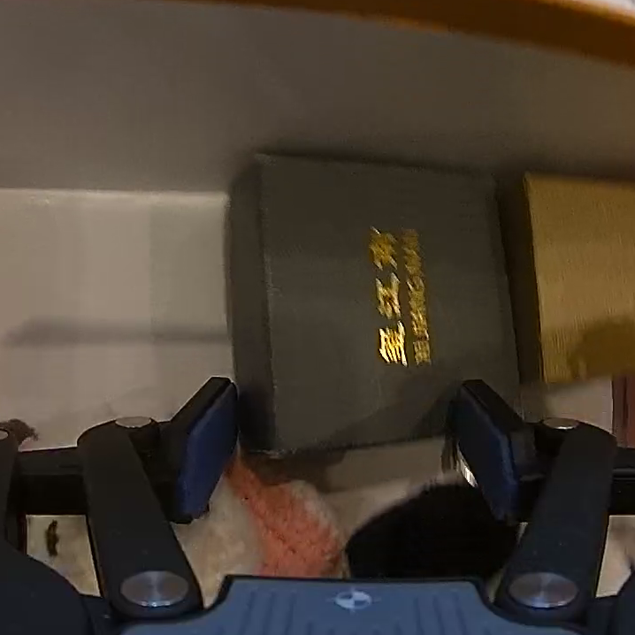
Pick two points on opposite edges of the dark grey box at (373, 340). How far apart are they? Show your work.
Actual span ~ 7.2 cm
Opposite edges: (356, 162), (383, 442)
Span in the image = sqrt((383 - 356)**2 + (442 - 162)**2) = 281 px
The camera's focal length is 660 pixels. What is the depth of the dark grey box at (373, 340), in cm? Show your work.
Distance = focal length * actual span / span in the image = 660 * 7.2 / 281 = 16.9 cm
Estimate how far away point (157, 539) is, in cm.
7.0
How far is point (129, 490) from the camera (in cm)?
8.0
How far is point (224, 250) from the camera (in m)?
0.196
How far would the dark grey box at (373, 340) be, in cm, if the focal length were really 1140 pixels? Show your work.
Distance = focal length * actual span / span in the image = 1140 * 7.2 / 281 = 29.2 cm
